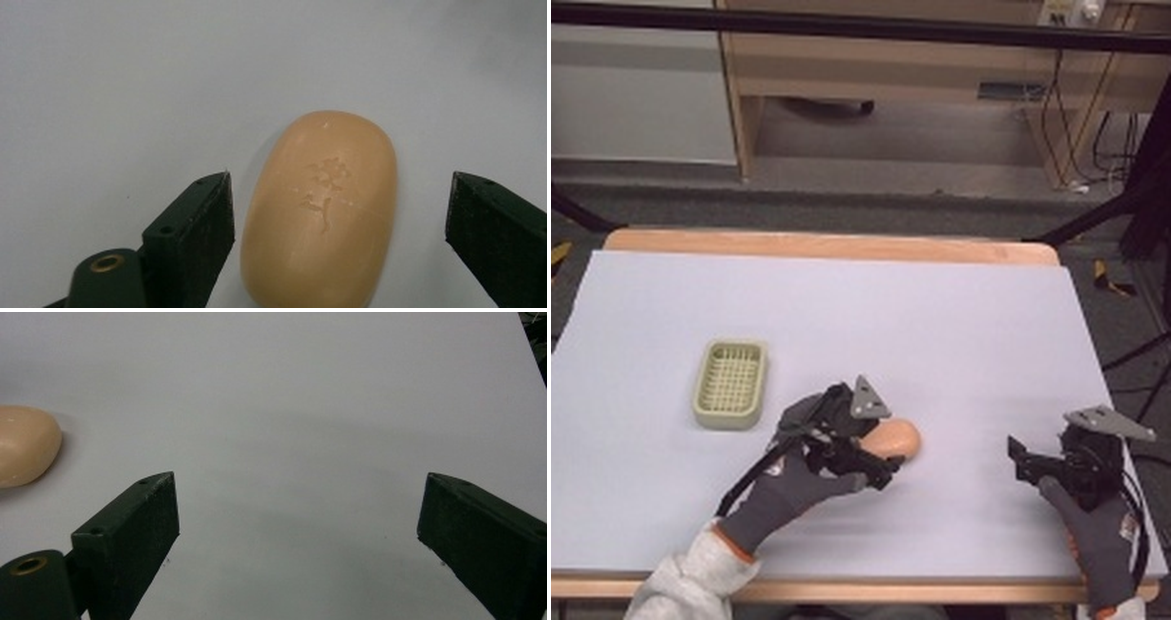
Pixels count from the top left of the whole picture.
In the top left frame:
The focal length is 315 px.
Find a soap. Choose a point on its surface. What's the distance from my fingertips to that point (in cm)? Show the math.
Where the fingertips would meet: pixel (333, 194), depth ≈ 11.4 cm
Soap: pixel (320, 217), depth ≈ 12.0 cm
Ahead = object depth - fingertip depth = 12.0 - 11.4 = 0.6 cm
Right of the fingertips ≈ -0.4 cm
Down from the fingertips ≈ 0.9 cm
Distance = √(ahead² + right² + down²) = √(0.6² + (-0.4)² + 0.9²) = 1.2 cm
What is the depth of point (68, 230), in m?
0.143
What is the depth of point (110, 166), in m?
0.156
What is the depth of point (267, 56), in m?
0.185
